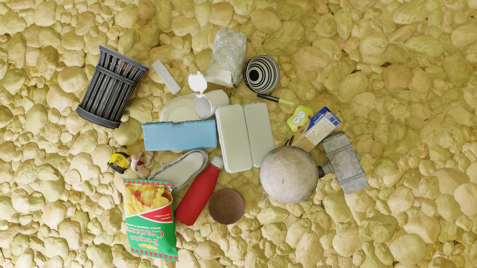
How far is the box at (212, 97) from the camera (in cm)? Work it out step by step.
Opposite edges: (188, 76), (214, 113)
Actual span ≈ 14.2 cm
Span in the image = √((214 − 188)² + (113 − 76)²) = 45 px
Focal length ≈ 340 px
Distance from the camera = focal length × actual span ÷ span in the image = 340 × 14.2 ÷ 45 = 107.3 cm
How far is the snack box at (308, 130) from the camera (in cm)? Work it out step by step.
Opposite edges: (282, 146), (326, 107)
Actual span ≈ 17.9 cm
Span in the image = √((326 − 282)² + (146 − 107)²) = 59 px
Distance from the camera = focal length × actual span ÷ span in the image = 340 × 17.9 ÷ 59 = 103.2 cm
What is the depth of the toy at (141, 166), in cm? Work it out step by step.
Opposite edges: (126, 159), (152, 159)
Actual span ≈ 8.4 cm
Span in the image = 152 − 126 = 26 px
Distance from the camera = focal length × actual span ÷ span in the image = 340 × 8.4 ÷ 26 = 109.8 cm
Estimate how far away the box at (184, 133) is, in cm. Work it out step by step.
Opposite edges: (143, 137), (217, 133)
Actual span ≈ 23.0 cm
Span in the image = √((217 − 143)² + (137 − 133)²) = 74 px
Distance from the camera = focal length × actual span ÷ span in the image = 340 × 23.0 ÷ 74 = 105.7 cm
